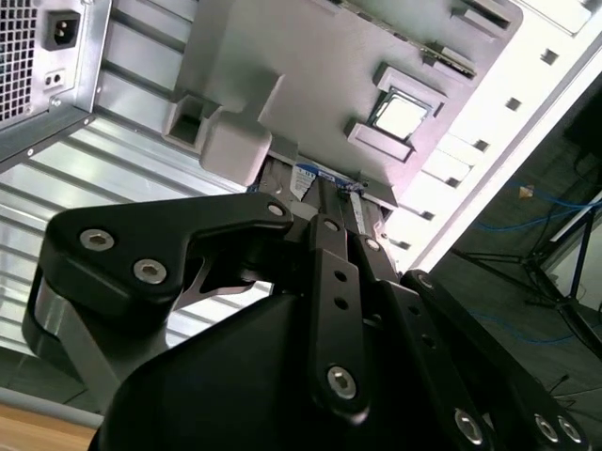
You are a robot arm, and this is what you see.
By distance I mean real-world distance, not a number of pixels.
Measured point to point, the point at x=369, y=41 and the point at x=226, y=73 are 4.4 in apart.
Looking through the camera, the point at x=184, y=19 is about 10.9 in away.
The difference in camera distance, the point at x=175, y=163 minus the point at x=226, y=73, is 1.9 in.
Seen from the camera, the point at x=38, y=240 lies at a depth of 15.4 in.
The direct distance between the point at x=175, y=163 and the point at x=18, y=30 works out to 5.8 in.
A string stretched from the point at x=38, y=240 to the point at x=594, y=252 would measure 57.4 in.
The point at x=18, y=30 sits 8.3 in from the camera.
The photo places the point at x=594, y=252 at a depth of 46.5 in.
